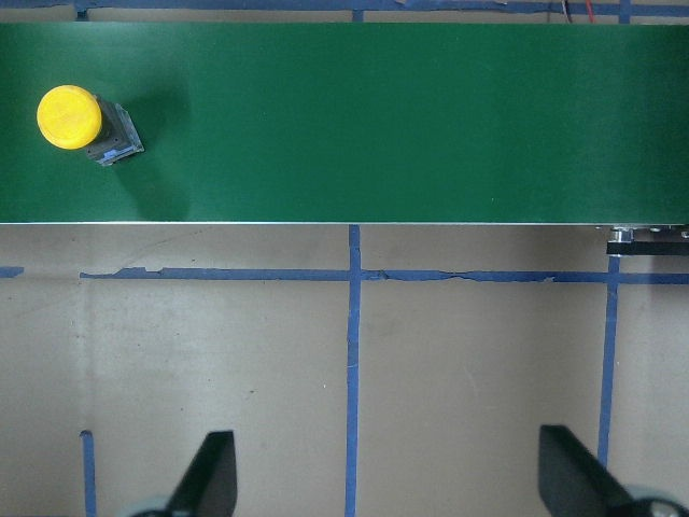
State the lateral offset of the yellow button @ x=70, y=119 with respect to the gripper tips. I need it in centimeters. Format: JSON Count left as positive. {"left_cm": 18.4}
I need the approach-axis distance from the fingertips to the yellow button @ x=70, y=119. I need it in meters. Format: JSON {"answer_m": 0.165}
